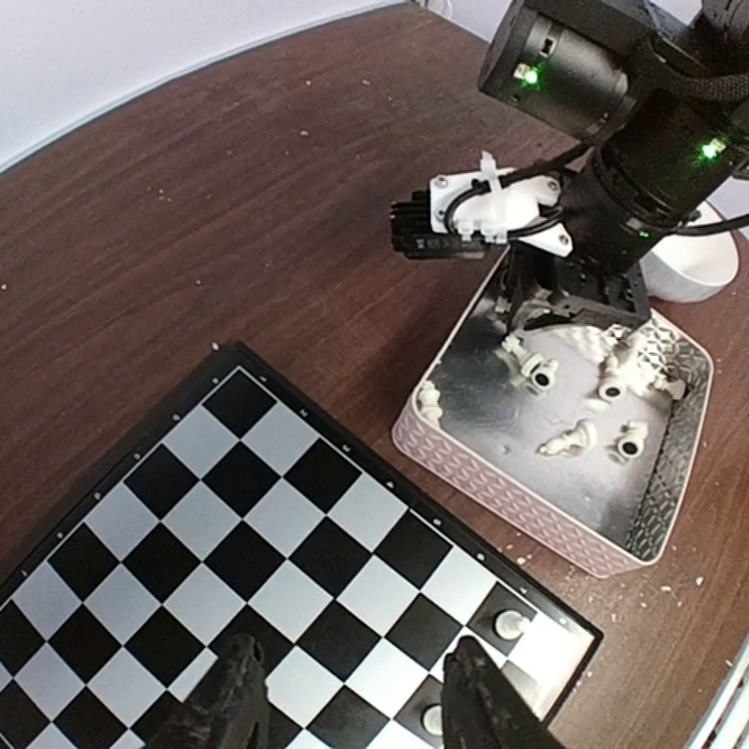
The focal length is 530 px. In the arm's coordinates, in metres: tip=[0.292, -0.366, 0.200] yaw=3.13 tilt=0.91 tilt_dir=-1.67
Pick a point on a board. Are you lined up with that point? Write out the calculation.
Board: pixel (247, 518)
Spot straight below the gripper: (314, 649)
Gap right in the image ~ -0.038 m
Gap up in the image ~ 0.067 m
Image right, in the arm's axes = (cos(yaw), sin(yaw)) = (cos(3.13), sin(3.13)) = (-1.000, 0.012)
Image up, in the arm's axes = (-sin(yaw), cos(yaw)) = (-0.012, -1.000)
Move = gap right * image right + gap up * image up = -0.038 * (-1.000, 0.012) + 0.067 * (-0.012, -1.000) = (0.037, -0.067) m
Target = tip + move = (0.292, -0.366) + (0.037, -0.067) = (0.329, -0.433) m
Distance to move = sqrt(0.037**2 + (-0.067)**2) = 0.077 m
Lined up (within 0.02 m)? 0.077 >= 0.02, so no
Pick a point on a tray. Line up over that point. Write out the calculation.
Tray: pixel (604, 507)
Spot straight below the gripper: (314, 649)
Gap right in the image ~ 0.183 m
Gap up in the image ~ 0.079 m
Image right, in the arm's axes = (cos(yaw), sin(yaw)) = (cos(3.13), sin(3.13)) = (-1.000, 0.012)
Image up, in the arm's axes = (-sin(yaw), cos(yaw)) = (-0.012, -1.000)
Move = gap right * image right + gap up * image up = 0.183 * (-1.000, 0.012) + 0.079 * (-0.012, -1.000) = (-0.184, -0.077) m
Target = tip + move = (0.292, -0.366) + (-0.184, -0.077) = (0.108, -0.443) m
Distance to move = sqrt((-0.184)**2 + (-0.077)**2) = 0.199 m
Lined up before moving (within 0.02 m)? 0.199 >= 0.02, so no
